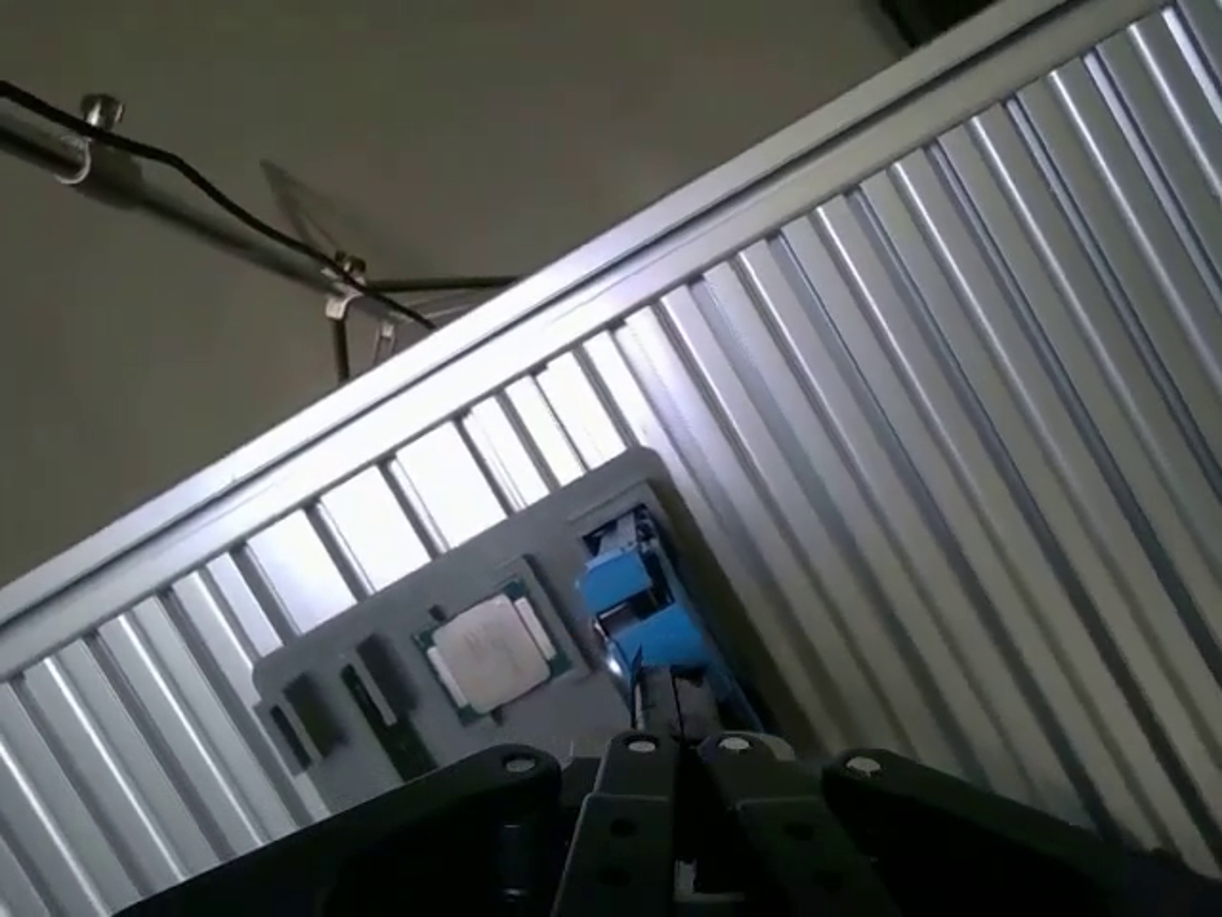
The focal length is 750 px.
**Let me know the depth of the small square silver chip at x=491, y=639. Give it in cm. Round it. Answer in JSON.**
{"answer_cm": 32}

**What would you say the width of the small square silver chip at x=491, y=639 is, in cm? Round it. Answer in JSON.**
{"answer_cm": 5}

